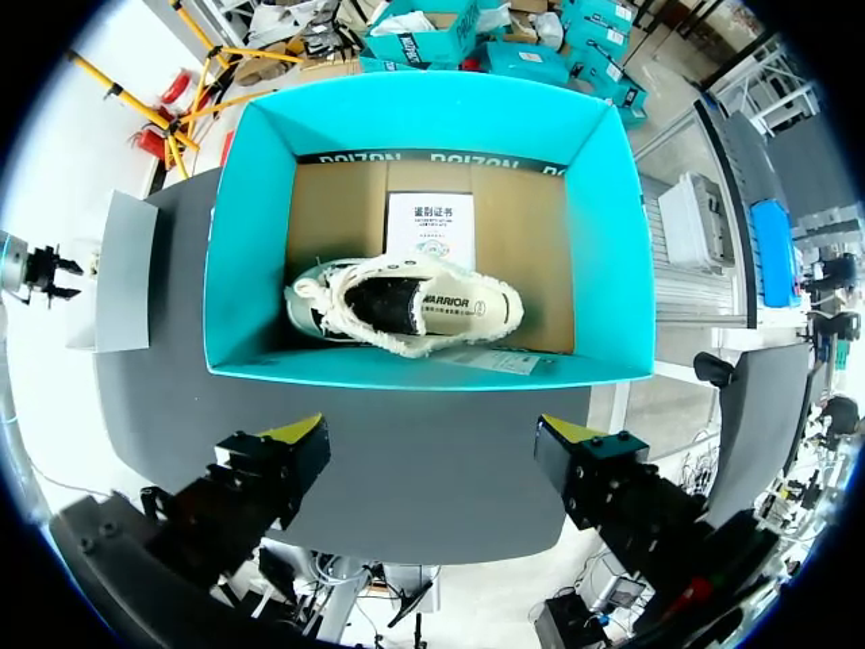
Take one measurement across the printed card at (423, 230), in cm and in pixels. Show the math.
Physical size ≈ 11.2 cm
Endpoints: (387, 230), (475, 230)
Size in pixels = 475 − 387 = 88 px
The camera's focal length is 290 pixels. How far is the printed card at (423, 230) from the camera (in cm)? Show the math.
Depth = focal length × physical size / size in pixels = 290 × 11.2 / 88 = 36.9 cm
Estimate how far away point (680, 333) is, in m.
0.93
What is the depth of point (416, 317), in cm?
25.5
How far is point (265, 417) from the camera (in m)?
0.35
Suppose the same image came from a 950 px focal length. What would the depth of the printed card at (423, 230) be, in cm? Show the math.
Depth = focal length × physical size / size in pixels = 950 × 11.2 / 88 = 120.9 cm
